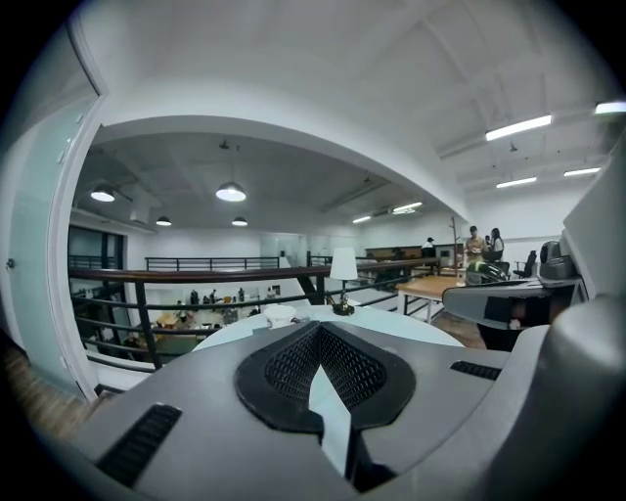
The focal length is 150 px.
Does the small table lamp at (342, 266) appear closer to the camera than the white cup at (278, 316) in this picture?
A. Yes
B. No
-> B
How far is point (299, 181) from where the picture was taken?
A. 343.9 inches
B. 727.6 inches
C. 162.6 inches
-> C
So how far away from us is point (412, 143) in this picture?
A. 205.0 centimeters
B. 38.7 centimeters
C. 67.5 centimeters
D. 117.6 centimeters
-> A
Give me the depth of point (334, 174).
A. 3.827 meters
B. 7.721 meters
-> A
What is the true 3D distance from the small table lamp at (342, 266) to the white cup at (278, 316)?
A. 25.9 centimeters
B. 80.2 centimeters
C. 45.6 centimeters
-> C
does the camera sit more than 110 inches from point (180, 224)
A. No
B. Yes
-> B
